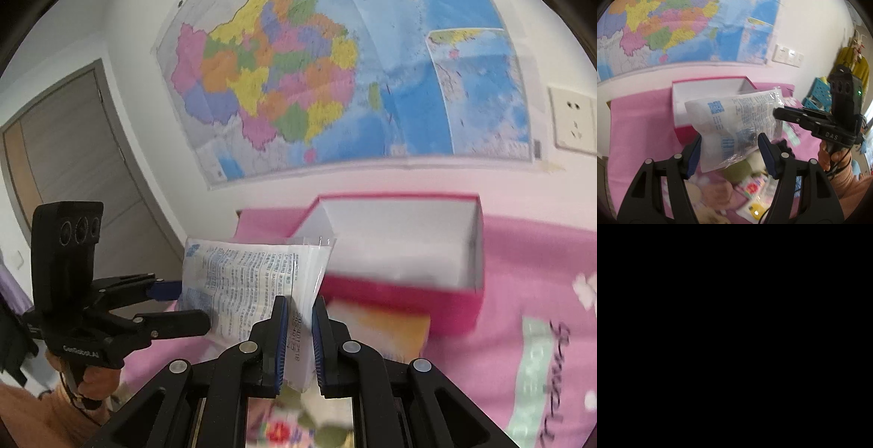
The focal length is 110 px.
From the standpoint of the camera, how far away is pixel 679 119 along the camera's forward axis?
319 millimetres

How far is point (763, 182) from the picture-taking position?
20.4 cm

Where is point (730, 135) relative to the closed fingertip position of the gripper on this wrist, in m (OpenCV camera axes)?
(0.000, -0.005, -0.010)

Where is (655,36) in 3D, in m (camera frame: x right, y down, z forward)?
(-0.232, -0.224, 0.207)

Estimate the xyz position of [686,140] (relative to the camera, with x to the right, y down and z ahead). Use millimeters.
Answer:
(-119, 85, 255)

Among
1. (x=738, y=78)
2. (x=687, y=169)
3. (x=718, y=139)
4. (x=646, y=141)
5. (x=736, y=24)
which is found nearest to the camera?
(x=687, y=169)

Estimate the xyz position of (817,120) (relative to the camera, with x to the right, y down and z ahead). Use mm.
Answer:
(114, 16, 105)

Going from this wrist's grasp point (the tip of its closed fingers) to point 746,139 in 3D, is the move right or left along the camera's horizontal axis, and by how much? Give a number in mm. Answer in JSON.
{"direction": "right", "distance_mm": 20}

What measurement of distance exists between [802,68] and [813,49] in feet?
0.53

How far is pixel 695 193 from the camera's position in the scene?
17.8cm

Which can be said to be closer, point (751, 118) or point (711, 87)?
point (751, 118)

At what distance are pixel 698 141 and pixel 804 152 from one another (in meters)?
0.39

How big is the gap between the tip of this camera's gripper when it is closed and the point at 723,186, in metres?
0.15

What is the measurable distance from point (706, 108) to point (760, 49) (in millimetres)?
387

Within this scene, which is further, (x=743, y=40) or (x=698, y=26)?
(x=743, y=40)

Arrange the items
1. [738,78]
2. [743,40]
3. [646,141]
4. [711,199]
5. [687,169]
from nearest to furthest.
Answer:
[687,169] < [711,199] < [646,141] < [743,40] < [738,78]

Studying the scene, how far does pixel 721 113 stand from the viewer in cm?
11.4

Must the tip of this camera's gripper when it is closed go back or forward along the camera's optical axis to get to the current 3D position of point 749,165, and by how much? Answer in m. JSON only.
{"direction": "forward", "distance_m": 0.071}

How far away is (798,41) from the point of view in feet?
1.25

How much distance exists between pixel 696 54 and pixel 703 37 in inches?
2.44

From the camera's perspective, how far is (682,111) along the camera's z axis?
0.34 meters

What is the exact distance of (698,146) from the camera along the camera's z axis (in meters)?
0.10

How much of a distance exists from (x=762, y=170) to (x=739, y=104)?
0.594ft

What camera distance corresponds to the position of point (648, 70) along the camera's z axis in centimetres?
27.3

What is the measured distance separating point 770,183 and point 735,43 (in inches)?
17.53

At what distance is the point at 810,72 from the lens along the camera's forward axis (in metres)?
0.58

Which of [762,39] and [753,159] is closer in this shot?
[753,159]
